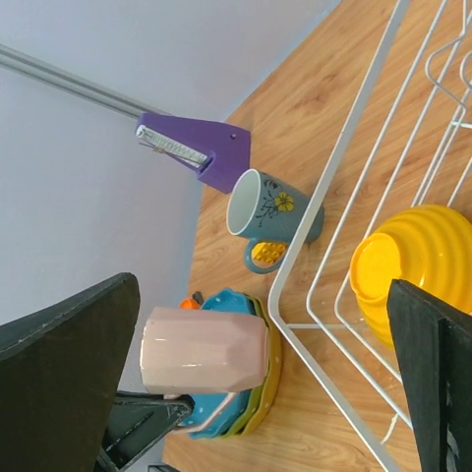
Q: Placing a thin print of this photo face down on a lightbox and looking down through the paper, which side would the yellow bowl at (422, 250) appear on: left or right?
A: Left
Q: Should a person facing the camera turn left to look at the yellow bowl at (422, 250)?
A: Yes
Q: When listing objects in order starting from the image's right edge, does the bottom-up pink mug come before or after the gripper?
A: After
